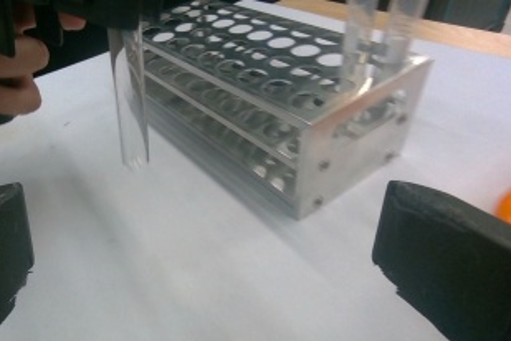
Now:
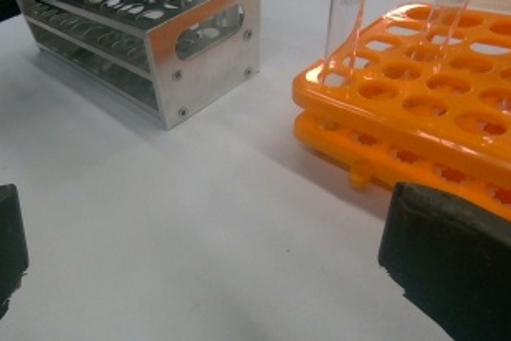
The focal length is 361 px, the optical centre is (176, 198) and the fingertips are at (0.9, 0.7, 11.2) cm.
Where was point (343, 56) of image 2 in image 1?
out of view
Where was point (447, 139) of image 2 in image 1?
out of view
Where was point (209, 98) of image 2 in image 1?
[346, 186]
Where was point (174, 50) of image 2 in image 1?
[328, 140]
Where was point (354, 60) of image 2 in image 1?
out of view
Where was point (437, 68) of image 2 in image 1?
out of view
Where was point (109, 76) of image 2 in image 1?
[230, 146]
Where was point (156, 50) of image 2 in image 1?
[312, 142]
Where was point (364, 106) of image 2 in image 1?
out of view
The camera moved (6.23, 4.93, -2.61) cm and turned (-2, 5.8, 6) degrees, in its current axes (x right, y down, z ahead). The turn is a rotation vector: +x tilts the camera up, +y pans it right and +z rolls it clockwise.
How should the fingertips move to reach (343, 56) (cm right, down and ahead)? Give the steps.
In image 1: out of view, so can't triangulate
Estimated depth ≈ 19.2 cm
Right of the camera = (x - centre x) * depth / focal length = (343 - 176) * 19.2 / 361 = 8.9 cm
Down from the camera = (y - centre y) * depth / focal length = (56 - 198) * 19.2 / 361 = -7.6 cm
Offset = (right, down, depth) - fingertips = (8.9, -7.6, 19.2) - (0.9, 0.7, 11.2) = (8.0, -8.3, 8.0) cm
Is that point where the fingertips would close? no
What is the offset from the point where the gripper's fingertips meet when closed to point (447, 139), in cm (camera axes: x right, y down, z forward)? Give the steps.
In image 1: out of view, so can't triangulate
Estimated depth ≈ 15.1 cm
Right of the camera ≈ 11.5 cm
Down from the camera ≈ -2.5 cm
Offset = (right, down, depth) - fingertips = (11.5, -2.5, 15.1) - (0.9, 0.7, 11.2) = (10.6, -3.2, 3.9) cm
Is that point where the fingertips would close? no
